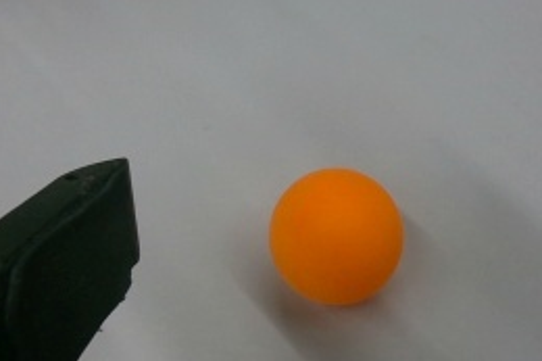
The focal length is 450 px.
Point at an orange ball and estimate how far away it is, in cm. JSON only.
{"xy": [334, 238], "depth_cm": 11.8}
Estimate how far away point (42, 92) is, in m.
0.19
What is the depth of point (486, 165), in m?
0.17
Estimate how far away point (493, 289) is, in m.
0.15
